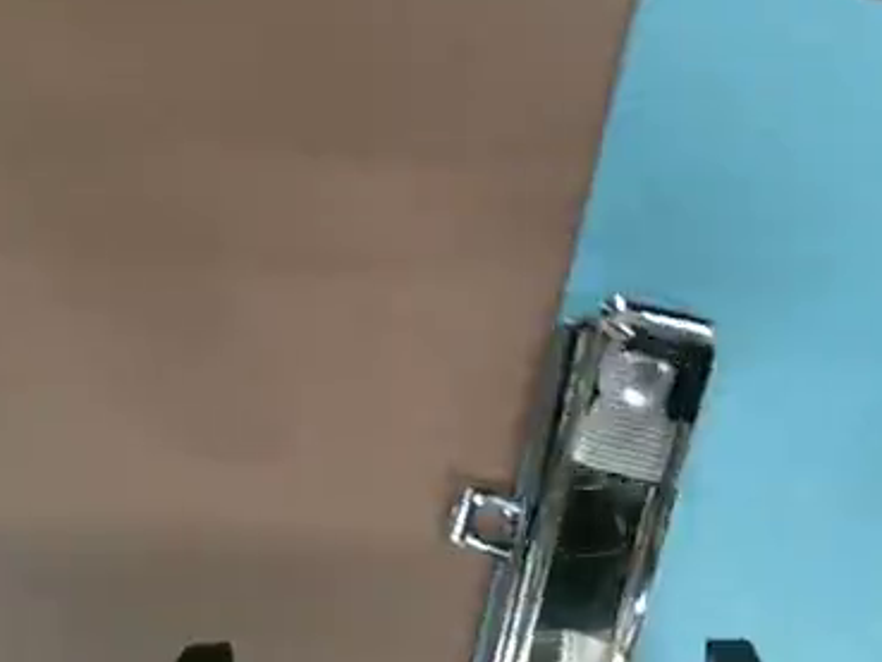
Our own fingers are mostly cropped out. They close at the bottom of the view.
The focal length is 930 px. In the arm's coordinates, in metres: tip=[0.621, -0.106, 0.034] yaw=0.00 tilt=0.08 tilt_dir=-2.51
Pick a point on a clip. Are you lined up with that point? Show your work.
Clip: at (598, 548)
Spot straight below the gripper: (493, 595)
Offset right in the image ~ 0.020 m
Offset up in the image ~ 0.010 m
Image right, in the arm's axes = (cos(yaw), sin(yaw)) = (cos(0.00), sin(0.00)) = (1.000, 0.000)
Image up, in the arm's axes = (-sin(yaw), cos(yaw)) = (0.000, 1.000)
Move = offset right * image right + offset up * image up = 0.020 * (1.000, 0.000) + 0.010 * (0.000, 1.000) = (0.020, 0.010) m
Target = tip + move = (0.621, -0.106) + (0.020, 0.010) = (0.641, -0.096) m
Distance to move = sqrt(0.020**2 + 0.010**2) = 0.022 m
Lined up (within 0.02 m)? 0.022 >= 0.02, so no
